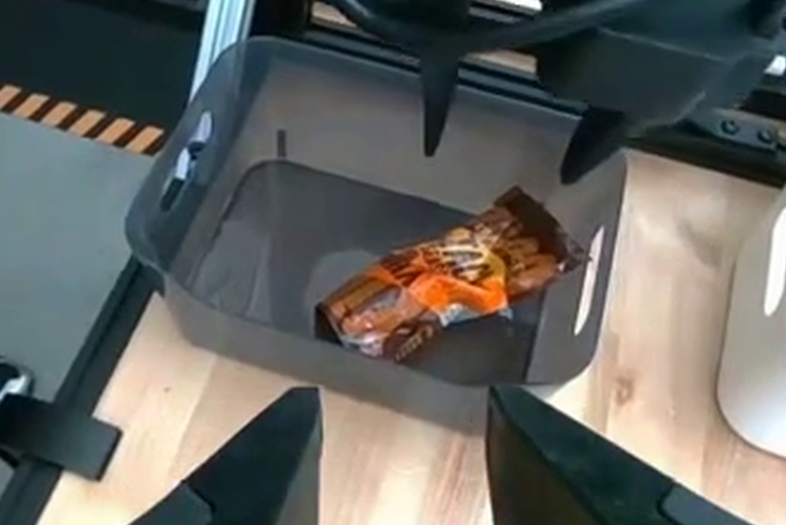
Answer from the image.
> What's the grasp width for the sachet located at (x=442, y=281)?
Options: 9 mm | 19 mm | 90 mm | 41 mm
41 mm
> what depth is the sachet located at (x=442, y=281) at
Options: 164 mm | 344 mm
344 mm
